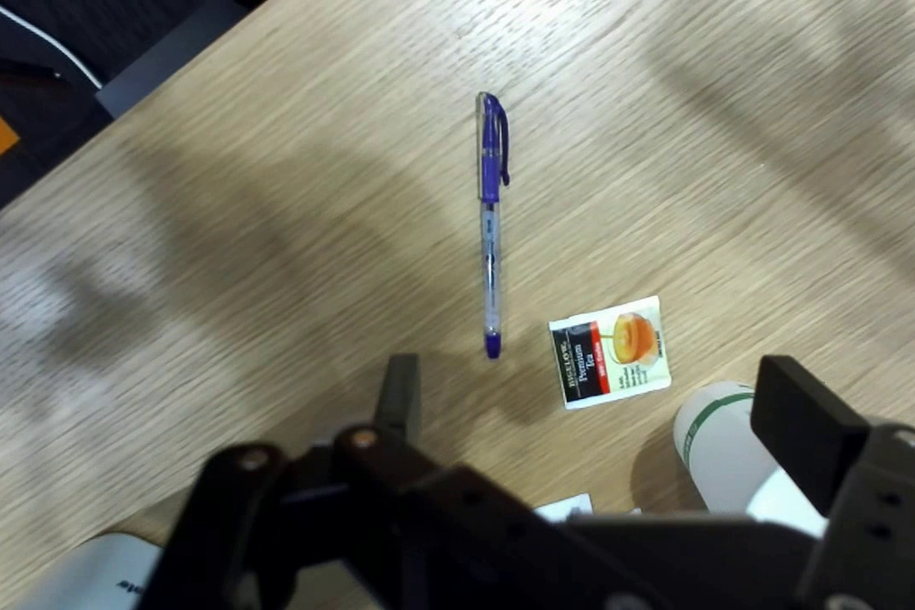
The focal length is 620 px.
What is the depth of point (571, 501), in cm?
38.6
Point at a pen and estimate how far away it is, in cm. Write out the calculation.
Location: (491, 113)
Edges: (492, 94), (496, 357)
Apparent size = sqrt((496 - 492)^2 + (357 - 94)^2) = 263 px
Real size ≈ 14.0 cm
Depth = focal length * real size / apparent size = 620 * 14.0 / 263 = 33.0 cm
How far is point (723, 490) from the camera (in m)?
0.30
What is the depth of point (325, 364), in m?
0.35
